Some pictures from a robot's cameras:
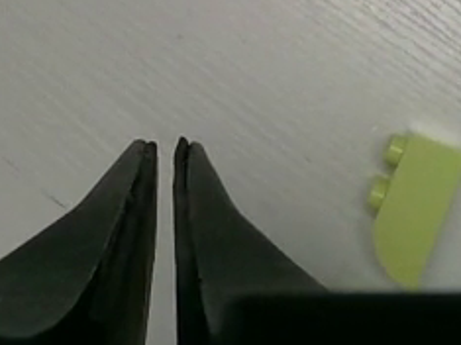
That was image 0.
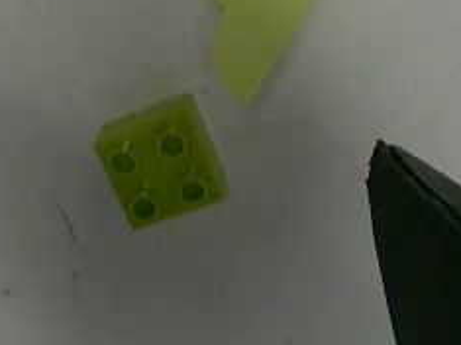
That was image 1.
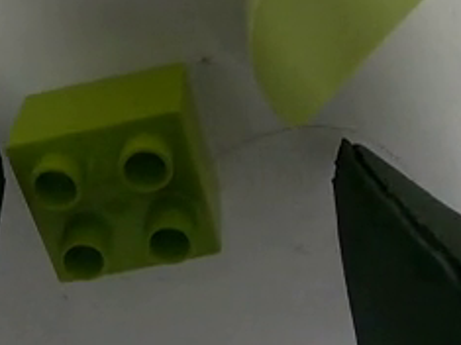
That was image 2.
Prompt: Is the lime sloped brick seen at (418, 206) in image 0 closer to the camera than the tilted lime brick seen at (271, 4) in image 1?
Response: No.

